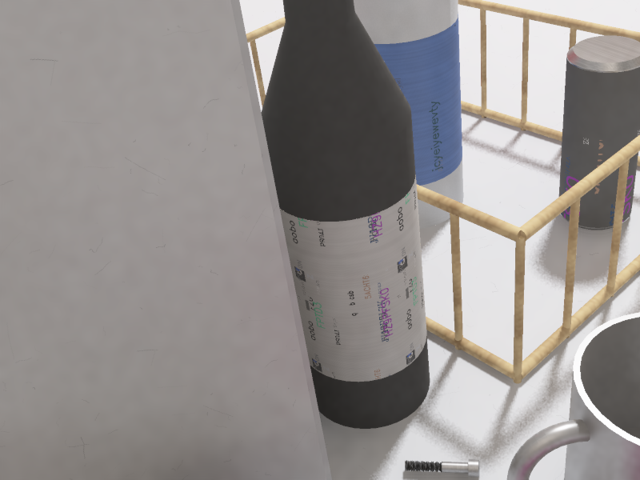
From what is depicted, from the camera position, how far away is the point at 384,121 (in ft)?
1.187

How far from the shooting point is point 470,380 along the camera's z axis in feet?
1.596

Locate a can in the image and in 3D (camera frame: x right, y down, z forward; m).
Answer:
(600, 122), at (0.190, -0.079, 0.535)

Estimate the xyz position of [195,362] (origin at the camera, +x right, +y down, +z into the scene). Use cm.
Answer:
(-4.8, 4.8, 30.7)

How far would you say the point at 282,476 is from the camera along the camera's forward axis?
0.359 metres

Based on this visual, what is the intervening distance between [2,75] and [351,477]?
0.299 meters

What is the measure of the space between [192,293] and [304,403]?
0.266 ft

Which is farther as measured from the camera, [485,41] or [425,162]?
[485,41]

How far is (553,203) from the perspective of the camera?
1.414ft

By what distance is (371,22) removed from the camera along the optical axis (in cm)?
52.6

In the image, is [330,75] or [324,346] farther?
[324,346]

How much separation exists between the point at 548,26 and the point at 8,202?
78.7cm

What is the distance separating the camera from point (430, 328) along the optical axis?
51.9cm

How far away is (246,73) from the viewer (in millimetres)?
254

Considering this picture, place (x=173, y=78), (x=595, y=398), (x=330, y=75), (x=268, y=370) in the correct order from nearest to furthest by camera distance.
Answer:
(x=173, y=78) → (x=268, y=370) → (x=330, y=75) → (x=595, y=398)

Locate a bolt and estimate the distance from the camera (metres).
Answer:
(446, 466), 0.429 metres

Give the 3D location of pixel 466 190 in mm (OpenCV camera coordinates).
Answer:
(122, -41, 656)

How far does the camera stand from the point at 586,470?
36.9 centimetres

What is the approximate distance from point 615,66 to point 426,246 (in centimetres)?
18.5
